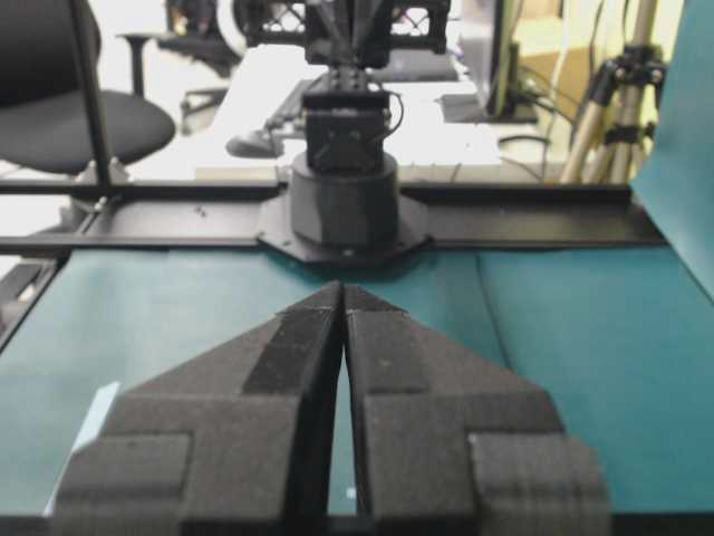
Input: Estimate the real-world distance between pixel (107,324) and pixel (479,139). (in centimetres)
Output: 77.8 centimetres
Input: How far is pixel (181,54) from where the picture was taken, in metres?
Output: 3.553 metres
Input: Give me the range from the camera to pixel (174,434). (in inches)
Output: 3.2 inches
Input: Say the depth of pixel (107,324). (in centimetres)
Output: 69.2 centimetres
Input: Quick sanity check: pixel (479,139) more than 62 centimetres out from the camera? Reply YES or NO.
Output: YES
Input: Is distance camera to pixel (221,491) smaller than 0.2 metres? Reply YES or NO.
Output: YES
